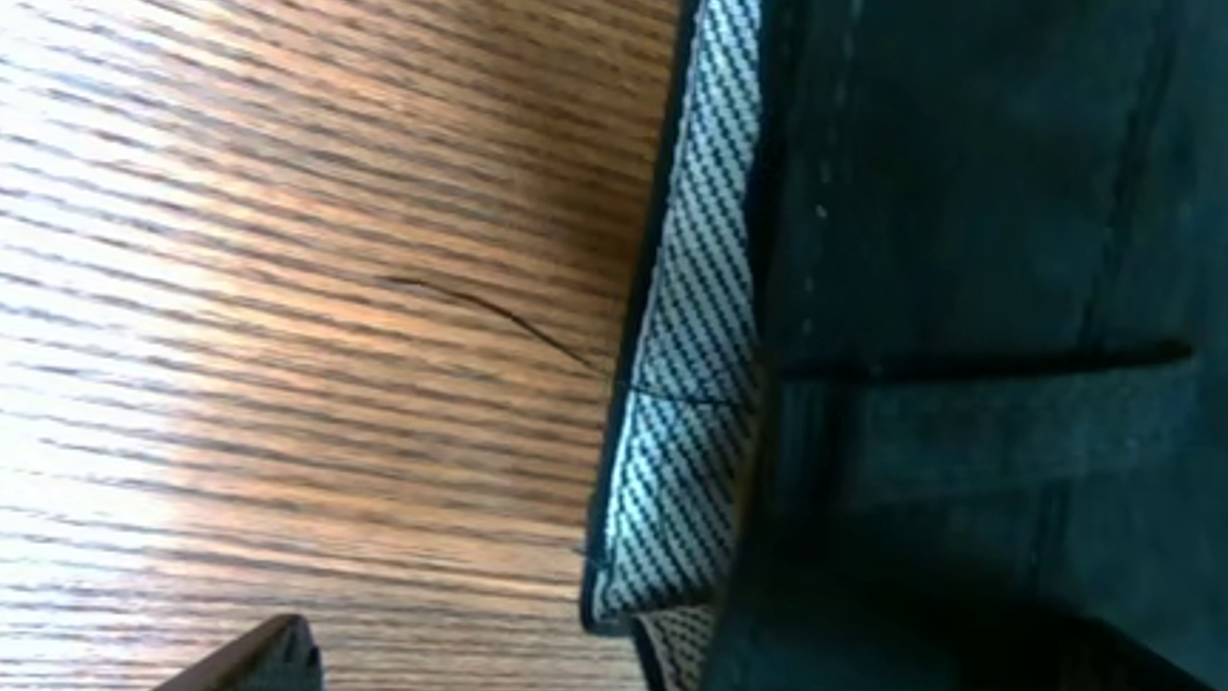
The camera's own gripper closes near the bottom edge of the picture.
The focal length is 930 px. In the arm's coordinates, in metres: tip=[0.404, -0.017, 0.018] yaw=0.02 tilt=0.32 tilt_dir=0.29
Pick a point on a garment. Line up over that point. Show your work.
Garment: pixel (1158, 231)
Spot straight below the gripper: (624, 519)
Error right in the image ≈ 0.070 m
Error up in the image ≈ 0.036 m
Image right, in the arm's axes = (cos(yaw), sin(yaw)) = (cos(0.02), sin(0.02)) = (1.000, 0.020)
Image up, in the arm's axes = (-sin(yaw), cos(yaw)) = (-0.020, 1.000)
Move = error right * image right + error up * image up = 0.070 * (1.000, 0.020) + 0.036 * (-0.020, 1.000) = (0.069, 0.037) m
New position = tip + move = (0.404, -0.017) + (0.069, 0.037) = (0.473, 0.020) m
Distance to move = sqrt(0.069^2 + 0.037^2) = 0.078 m
Lined up before moving (within 0.02 m)? 0.078 >= 0.02, so no
